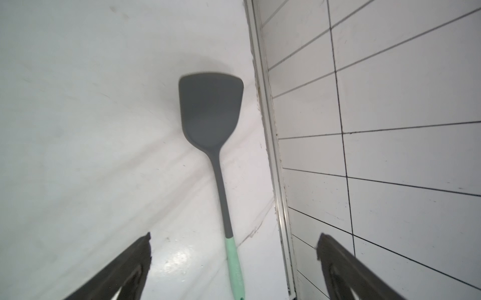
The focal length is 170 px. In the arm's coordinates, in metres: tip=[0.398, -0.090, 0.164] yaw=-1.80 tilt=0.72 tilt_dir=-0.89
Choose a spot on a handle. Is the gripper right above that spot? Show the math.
Handle: at (234, 259)
Where the gripper would land: (182, 199)
Offset right in the picture ~ 0.077 m
Offset up in the picture ~ -0.086 m
Picture right, in the arm's axes = (cos(yaw), sin(yaw)) = (cos(-1.80), sin(-1.80)) = (-0.227, -0.974)
Picture up, in the arm's axes = (-sin(yaw), cos(yaw)) = (0.974, -0.227)
Move = offset right * picture right + offset up * picture up = 0.077 * (-0.227, -0.974) + (-0.086) * (0.974, -0.227) = (-0.101, -0.055) m
Goal = tip + move = (0.398, -0.090) + (-0.101, -0.055) = (0.297, -0.145) m
Length of the move = sqrt((-0.101)**2 + (-0.055)**2) = 0.115 m
Lined up (within 0.02 m)? 0.115 >= 0.02, so no
